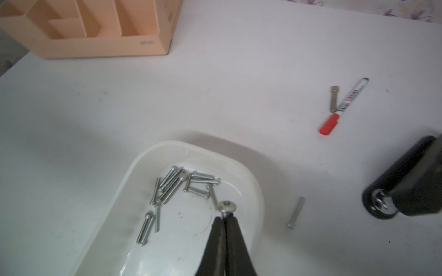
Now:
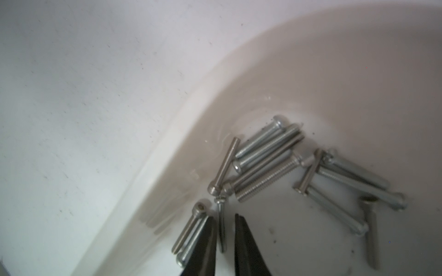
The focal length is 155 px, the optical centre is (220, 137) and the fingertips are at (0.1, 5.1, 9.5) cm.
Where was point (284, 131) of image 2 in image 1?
[176, 171]
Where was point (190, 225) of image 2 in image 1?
[145, 225]
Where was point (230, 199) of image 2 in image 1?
[160, 205]
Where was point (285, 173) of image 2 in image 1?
[179, 185]
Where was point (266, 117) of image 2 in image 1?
[169, 167]
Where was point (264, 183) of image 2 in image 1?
[171, 192]
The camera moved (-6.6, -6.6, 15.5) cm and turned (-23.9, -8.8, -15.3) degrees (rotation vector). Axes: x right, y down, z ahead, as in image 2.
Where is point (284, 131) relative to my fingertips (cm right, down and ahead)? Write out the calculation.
In image 1: (176, 171)
Lens distortion: small
Corrected for the turn = (176, 171) rotated by (23.9, 8.8, 15.3) degrees = (202, 96)
Shift in x = 202 - 284 = -82 px
Pixels from centre = 202 - 220 = -18 px
Depth = (focal length * move right - pixels from centre * move ahead) / shift = (155 * (-6.6) - (-18) * 15.5) / (-82) = (-1023 - (-279)) / (-82) = -744 / (-82) = 9.1 cm
Right of the camera = (x - centre x) * depth / focal length = (284 - 220) * 9.1 / 155 = 3.8 cm
Down from the camera = (y - centre y) * depth / focal length = (131 - 137) * 9.1 / 155 = -0.4 cm
From the fingertips = (right, down, depth) - fingertips = (3.8, -0.4, 9.1) - (0.1, 5.1, 9.5) = (3.7, -5.5, -0.4) cm
Between the fingers? no
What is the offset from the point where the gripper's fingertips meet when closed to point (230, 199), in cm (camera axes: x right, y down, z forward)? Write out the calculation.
In image 1: (160, 205)
Lens distortion: small, but non-square pixels can throw off triangulation
Estimated depth ≈ 9.8 cm
Right of the camera ≈ 0.6 cm
Down from the camera ≈ 3.6 cm
From the fingertips = (right, down, depth) - fingertips = (0.6, 3.6, 9.8) - (0.1, 5.1, 9.5) = (0.5, -1.5, 0.3) cm
Between the fingers? maybe
